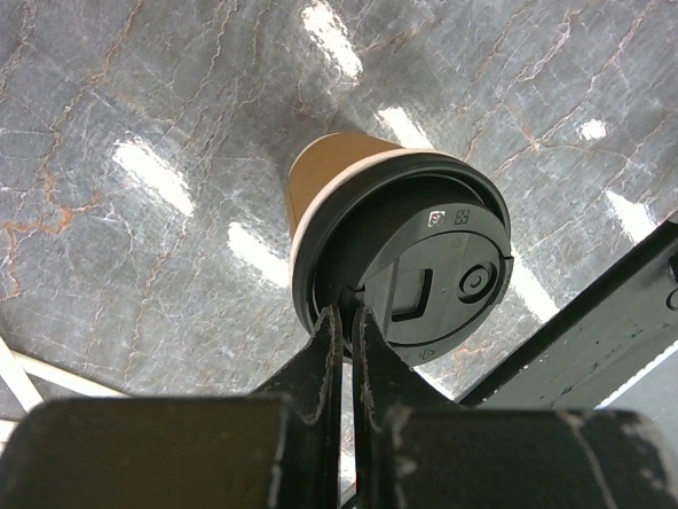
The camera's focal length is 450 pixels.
The distance from the camera to point 195,81 is 21.2 cm.
Relative to point 56,78, point 671,427 is further back by 28.3 cm.
The straight-line distance between point 195,81 and point 458,51 is 13.6 cm.
The picture puts point 624,139 at a depth of 29.1 cm.
From the look of it, point 458,51 is 23.7 cm from the camera.
The distance from the camera to point 444,37 is 23.2 cm.
In this image, the depth of point 184,157 is roughly 22.6 cm.
